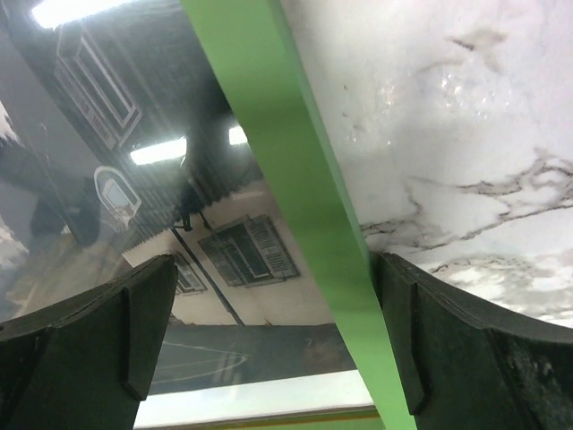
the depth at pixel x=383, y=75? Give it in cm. That's 10.9 cm.
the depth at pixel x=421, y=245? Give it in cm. 14.4 cm, roughly.
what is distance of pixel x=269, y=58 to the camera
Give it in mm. Roughly 96 mm.
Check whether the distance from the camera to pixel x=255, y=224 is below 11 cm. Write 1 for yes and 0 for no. 0
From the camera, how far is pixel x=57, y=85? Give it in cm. 12.0 cm.
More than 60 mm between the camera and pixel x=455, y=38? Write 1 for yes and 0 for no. 1
